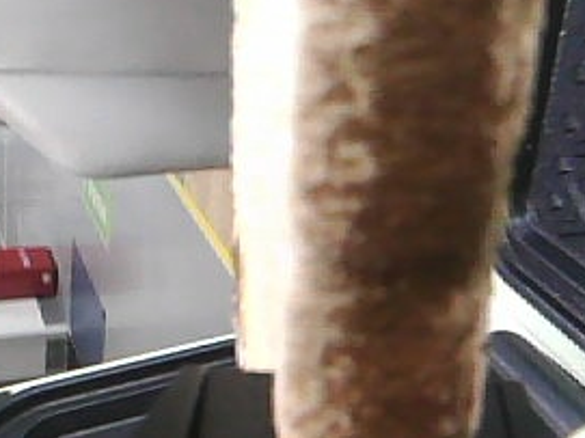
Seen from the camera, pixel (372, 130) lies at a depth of 7.1 centimeters.
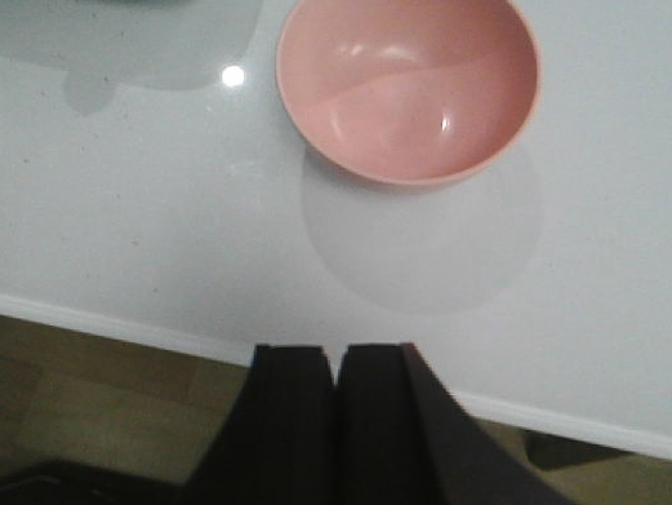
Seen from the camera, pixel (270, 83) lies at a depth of 38.6 centimeters.
